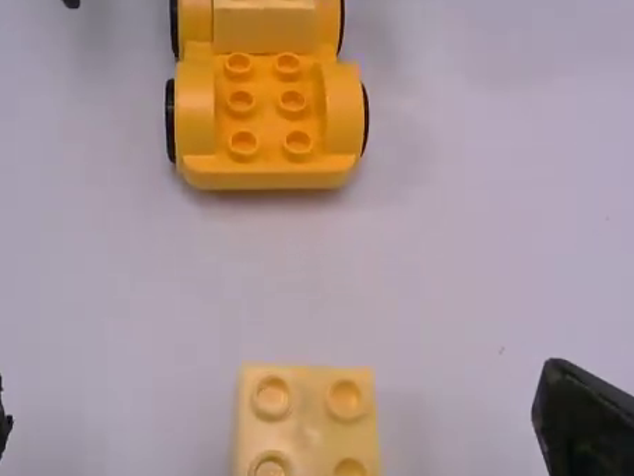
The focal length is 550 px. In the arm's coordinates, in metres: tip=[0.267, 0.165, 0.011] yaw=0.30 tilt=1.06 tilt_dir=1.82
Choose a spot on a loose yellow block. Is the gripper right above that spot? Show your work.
Loose yellow block: pixel (306, 447)
Where the gripper would land: (257, 429)
Error right in the image ≈ 0.011 m
Error up in the image ≈ -0.003 m
Image right, in the arm's axes = (cos(yaw), sin(yaw)) = (cos(0.30), sin(0.30)) = (0.955, 0.296)
Image up, in the arm's axes = (-sin(yaw), cos(yaw)) = (-0.296, 0.955)
Move = error right × image right + error up × image up = 0.011 × (0.955, 0.296) + (-0.003) × (-0.296, 0.955) = (0.011, 0.000) m
Target = tip + move = (0.267, 0.165) + (0.011, 0.000) = (0.278, 0.165) m
Distance to move = √(0.011² + 0.000²) = 0.011 m
Lined up (within 0.02 m)? 0.011 < 0.02, so yes
